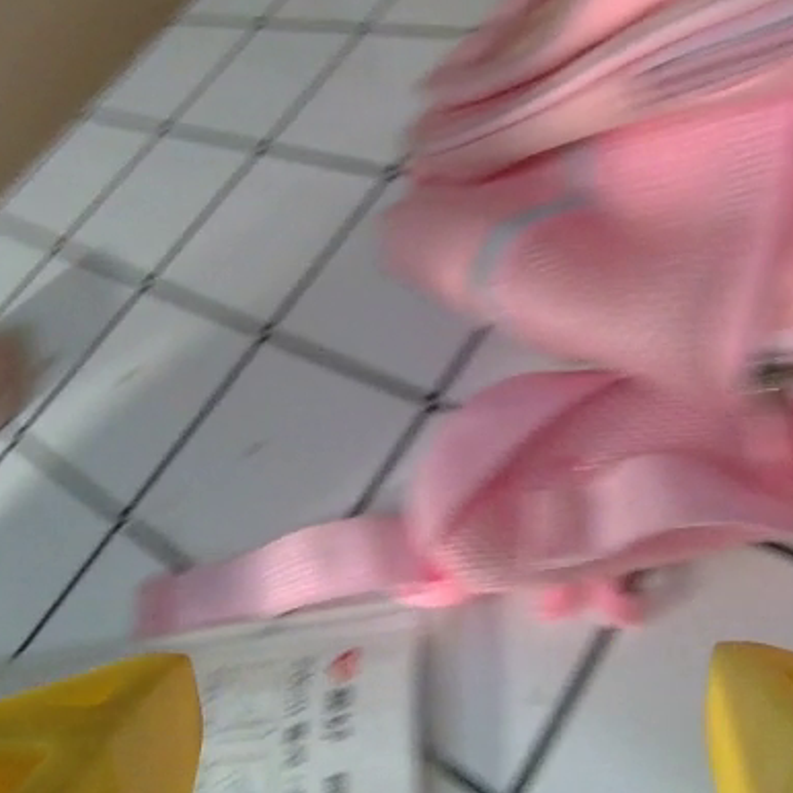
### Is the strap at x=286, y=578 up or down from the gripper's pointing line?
down

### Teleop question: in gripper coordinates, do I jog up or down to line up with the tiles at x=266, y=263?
down

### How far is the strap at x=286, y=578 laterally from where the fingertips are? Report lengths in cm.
left 5.2 centimetres

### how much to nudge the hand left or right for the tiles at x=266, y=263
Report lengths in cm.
left 8.2 centimetres

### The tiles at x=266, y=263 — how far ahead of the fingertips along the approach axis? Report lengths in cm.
around 31.1 centimetres

